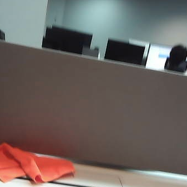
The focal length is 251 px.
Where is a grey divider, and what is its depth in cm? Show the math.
Pixel: (70, 111)
Opposite edges: (59, 156), (76, 56)
Span in pixels = √((76 - 59)² + (156 - 56)²) = 101 px
Physical span ≈ 31.4 cm
Depth = focal length × physical span / span in pixels = 251 × 31.4 / 101 = 78.0 cm
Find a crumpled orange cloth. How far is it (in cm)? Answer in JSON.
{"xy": [23, 163], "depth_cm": 72.0}
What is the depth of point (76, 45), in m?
2.570
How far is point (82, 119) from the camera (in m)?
0.757
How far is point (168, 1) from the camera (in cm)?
444.7
